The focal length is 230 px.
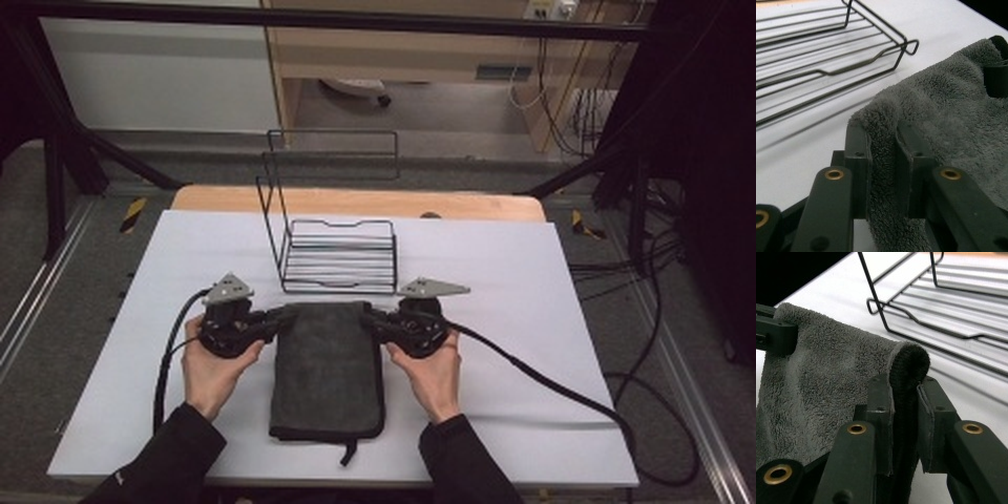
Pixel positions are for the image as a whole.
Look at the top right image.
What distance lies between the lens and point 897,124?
0.103 m

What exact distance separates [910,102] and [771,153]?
0.126 meters

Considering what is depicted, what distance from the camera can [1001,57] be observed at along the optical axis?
6.47 inches

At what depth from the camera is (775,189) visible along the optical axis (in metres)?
0.164

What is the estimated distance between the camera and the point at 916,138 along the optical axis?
0.091 meters

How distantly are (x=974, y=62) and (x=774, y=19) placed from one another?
275mm

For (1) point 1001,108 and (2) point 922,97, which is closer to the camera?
(2) point 922,97

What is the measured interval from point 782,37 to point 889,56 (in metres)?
0.145

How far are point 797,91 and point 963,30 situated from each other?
34.9 cm

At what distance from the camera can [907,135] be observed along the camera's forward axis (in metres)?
0.093

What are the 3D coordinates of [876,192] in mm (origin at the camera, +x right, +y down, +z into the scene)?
(-3, 28, 95)

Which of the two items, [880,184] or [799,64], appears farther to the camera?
[799,64]

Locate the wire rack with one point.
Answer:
(806,58)

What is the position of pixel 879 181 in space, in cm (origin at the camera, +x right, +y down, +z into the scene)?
(-0.1, 2.3, 9.6)

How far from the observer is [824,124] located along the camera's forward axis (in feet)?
0.706

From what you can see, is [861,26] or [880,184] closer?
[880,184]

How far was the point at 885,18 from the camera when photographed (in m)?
0.392

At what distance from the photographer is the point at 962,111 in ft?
0.531
